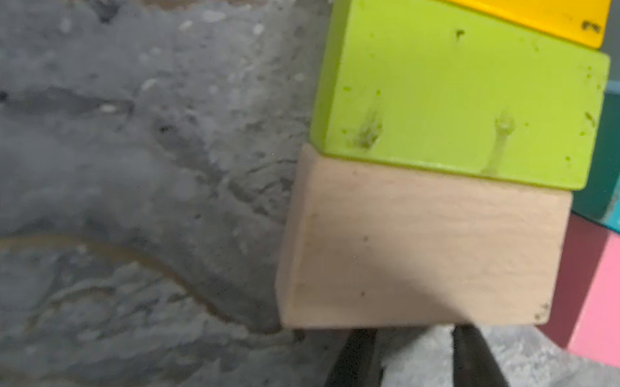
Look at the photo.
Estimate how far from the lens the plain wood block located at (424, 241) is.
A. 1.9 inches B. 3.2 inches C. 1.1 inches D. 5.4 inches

B.

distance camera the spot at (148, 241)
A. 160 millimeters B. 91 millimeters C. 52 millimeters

B.

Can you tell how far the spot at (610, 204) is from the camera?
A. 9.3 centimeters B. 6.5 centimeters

A.

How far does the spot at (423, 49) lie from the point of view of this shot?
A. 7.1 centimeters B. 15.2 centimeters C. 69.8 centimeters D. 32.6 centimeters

A.

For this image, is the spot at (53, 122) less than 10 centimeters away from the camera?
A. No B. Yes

B.

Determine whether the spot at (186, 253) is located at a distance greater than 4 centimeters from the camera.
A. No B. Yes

B.

